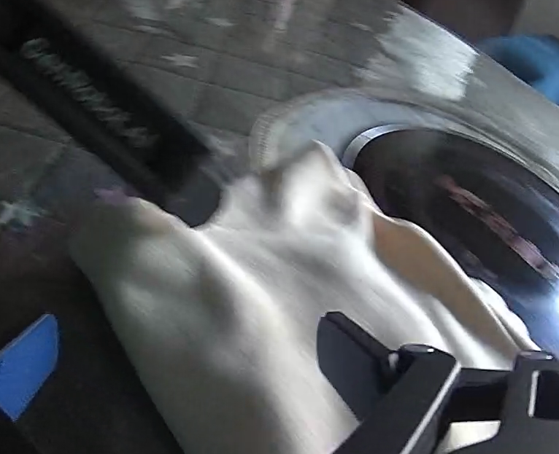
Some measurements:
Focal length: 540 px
Input: Under 80 cm from the camera, the surface at 270,84? Answer yes or no.
Output: yes
Input: Do you think the surface at 101,118 or the surface at 311,420 is closer to the camera?
Output: The surface at 101,118 is in front.
Input: is the surface at 84,258 further away than 11 cm from cam
Answer yes or no.
Output: yes
Input: In this picture, how far from the camera is the surface at 422,162? Report lengths in cm. Round it.
Output: Maybe 37 cm.
Input: Calculate the distance from the surface at 422,162 to the surface at 84,258. Report lengths in cm. Round it.
Output: roughly 25 cm
